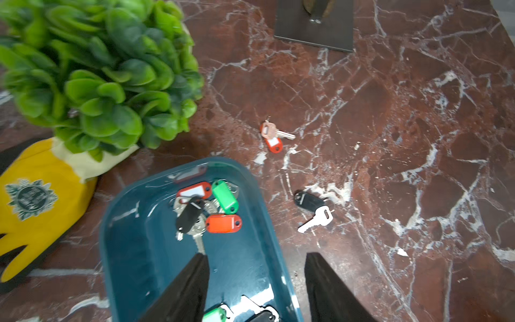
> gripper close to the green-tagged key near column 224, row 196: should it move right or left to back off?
Right.
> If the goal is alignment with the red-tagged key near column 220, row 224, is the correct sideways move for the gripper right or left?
Left.
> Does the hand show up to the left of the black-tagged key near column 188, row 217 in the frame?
No.
